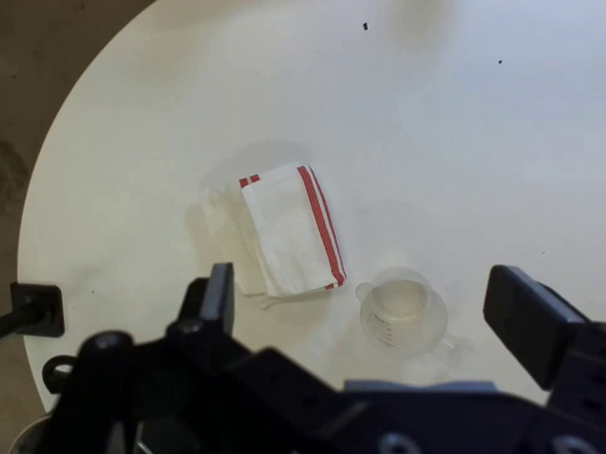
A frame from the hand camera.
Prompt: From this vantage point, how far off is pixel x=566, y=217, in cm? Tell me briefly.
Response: 51.0 cm.

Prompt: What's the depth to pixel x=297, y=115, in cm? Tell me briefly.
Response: Looks like 54.8 cm.

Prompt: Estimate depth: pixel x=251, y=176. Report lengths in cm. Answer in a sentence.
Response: It's roughly 52.7 cm from the lens.

